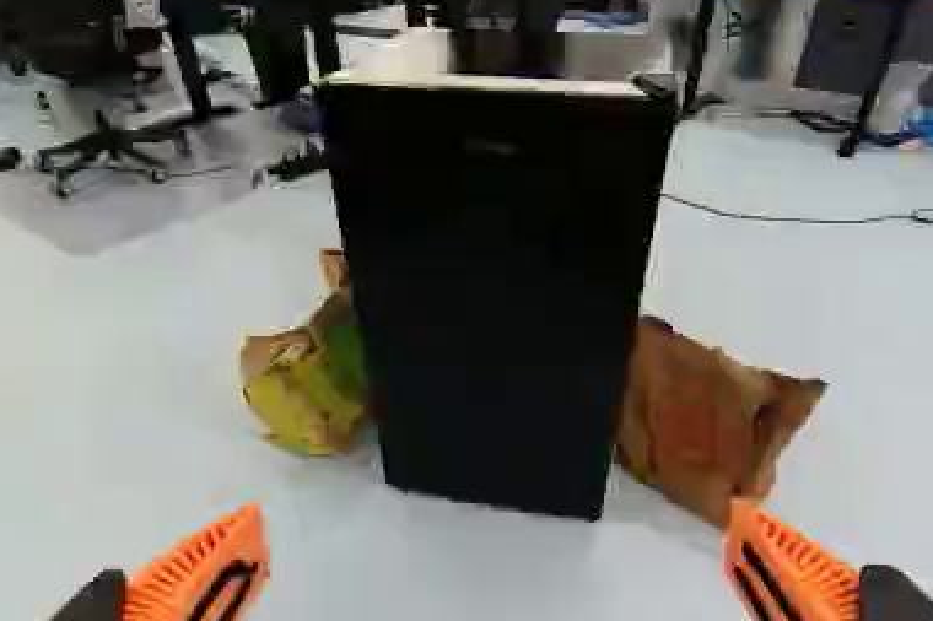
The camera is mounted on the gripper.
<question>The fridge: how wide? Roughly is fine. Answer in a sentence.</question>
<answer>The span of the fridge from edge to edge is 44cm.</answer>
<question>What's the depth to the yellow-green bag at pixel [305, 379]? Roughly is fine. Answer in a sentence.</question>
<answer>The photo places the yellow-green bag at pixel [305, 379] at a depth of 124cm.</answer>
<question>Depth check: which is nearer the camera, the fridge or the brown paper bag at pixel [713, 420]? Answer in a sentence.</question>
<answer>Of the fridge and the brown paper bag at pixel [713, 420], the camera is closer to the fridge.</answer>
